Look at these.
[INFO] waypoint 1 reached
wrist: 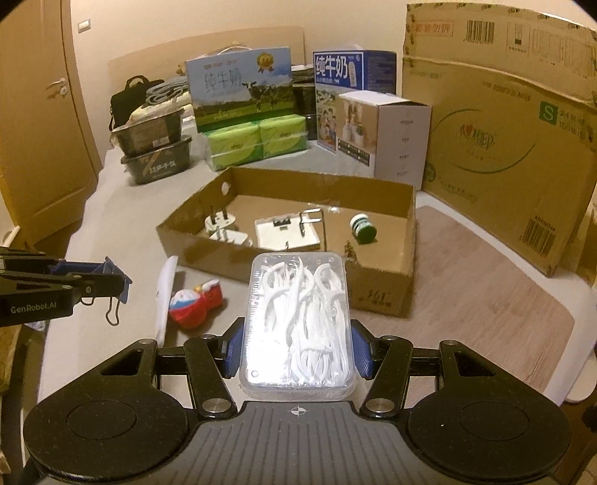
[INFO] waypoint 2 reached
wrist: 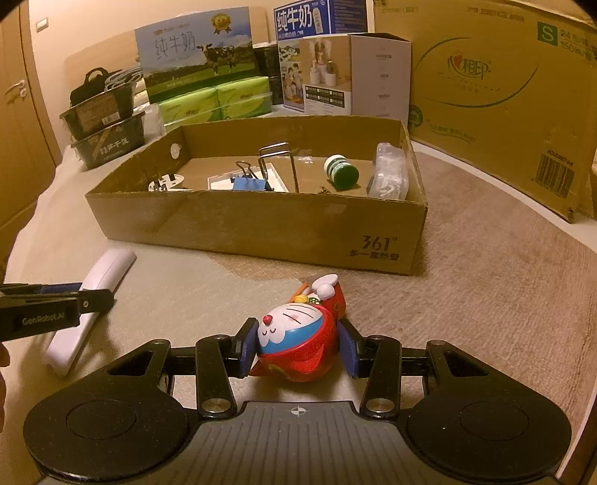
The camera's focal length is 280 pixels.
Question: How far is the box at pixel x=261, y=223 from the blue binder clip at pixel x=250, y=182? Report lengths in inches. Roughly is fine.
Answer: I'd say 4in.

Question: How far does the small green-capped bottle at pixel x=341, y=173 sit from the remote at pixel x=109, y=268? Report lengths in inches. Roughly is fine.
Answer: roughly 10in

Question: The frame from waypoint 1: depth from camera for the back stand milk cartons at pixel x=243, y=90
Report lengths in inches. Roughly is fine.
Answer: The depth is 24in.

